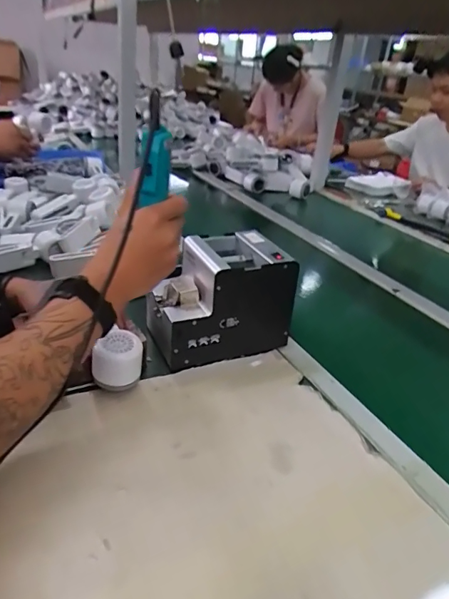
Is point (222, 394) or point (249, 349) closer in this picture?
point (222, 394)

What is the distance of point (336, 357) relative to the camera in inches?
58.45

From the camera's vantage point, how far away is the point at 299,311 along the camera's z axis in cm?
170.3

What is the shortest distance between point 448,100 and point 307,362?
4.358 ft

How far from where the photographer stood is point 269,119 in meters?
2.076

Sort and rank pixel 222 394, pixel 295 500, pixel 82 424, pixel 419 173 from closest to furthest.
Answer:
pixel 295 500 < pixel 82 424 < pixel 222 394 < pixel 419 173

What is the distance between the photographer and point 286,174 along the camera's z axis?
152.1 cm

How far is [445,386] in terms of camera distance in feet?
4.049

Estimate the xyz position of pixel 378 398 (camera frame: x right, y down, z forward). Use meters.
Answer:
(0.458, 0.295, 1.366)

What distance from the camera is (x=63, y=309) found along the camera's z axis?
0.439m

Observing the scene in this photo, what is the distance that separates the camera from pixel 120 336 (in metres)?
0.549

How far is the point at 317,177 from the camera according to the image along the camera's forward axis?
1.490 meters

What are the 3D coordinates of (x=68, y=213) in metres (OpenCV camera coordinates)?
(-0.314, -0.173, 0.927)

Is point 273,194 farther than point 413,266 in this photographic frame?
No

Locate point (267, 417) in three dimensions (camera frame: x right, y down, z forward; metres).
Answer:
(0.051, 0.140, 0.546)

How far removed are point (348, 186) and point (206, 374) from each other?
3.725ft

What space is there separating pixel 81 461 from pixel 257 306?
28.7 cm

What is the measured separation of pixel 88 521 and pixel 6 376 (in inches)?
5.85

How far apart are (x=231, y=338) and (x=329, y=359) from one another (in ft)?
3.087

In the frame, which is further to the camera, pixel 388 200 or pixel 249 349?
pixel 388 200

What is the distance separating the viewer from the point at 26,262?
81.4 cm

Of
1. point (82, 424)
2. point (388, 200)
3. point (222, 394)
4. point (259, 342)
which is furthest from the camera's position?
point (388, 200)

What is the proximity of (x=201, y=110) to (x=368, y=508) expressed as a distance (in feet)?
7.003
